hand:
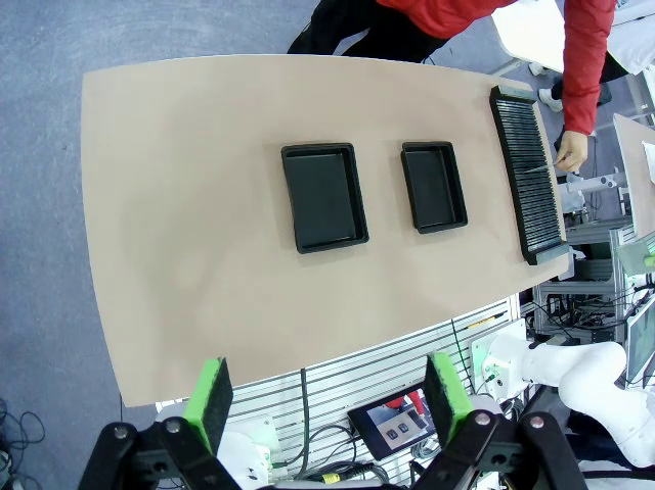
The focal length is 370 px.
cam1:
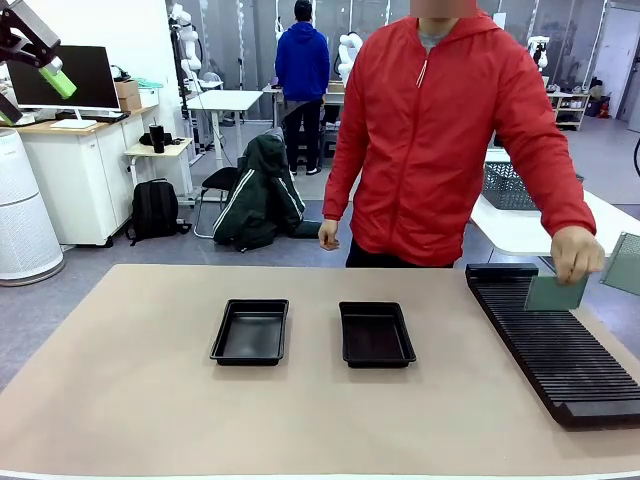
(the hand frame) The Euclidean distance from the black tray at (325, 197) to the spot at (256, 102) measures 220mm.
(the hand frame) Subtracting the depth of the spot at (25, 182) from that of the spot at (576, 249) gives 914mm.
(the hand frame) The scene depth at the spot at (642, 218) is 1301mm.
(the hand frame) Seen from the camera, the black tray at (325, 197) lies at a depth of 673mm.
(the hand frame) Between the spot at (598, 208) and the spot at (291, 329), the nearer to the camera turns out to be the spot at (291, 329).
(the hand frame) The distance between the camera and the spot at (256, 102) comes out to 630mm.
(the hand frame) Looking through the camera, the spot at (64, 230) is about 1185mm away.
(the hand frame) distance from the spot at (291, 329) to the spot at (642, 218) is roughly 1737mm
